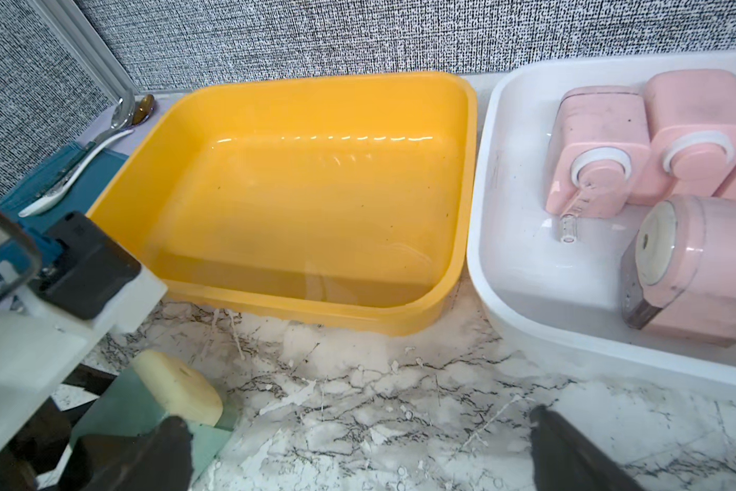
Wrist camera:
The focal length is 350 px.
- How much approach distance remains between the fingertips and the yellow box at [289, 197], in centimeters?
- The yellow box at [289, 197] is 32.0 centimeters ahead.
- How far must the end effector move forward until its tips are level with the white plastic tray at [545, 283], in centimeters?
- 17.4 centimeters more.
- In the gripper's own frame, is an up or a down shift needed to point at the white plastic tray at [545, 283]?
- It's down in the gripper's frame.
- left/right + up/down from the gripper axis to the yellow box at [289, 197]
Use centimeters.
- Shift 8.3 centimeters to the left and 5.6 centimeters down.
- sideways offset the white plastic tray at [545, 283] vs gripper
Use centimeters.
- Something like 14.6 centimeters to the right.
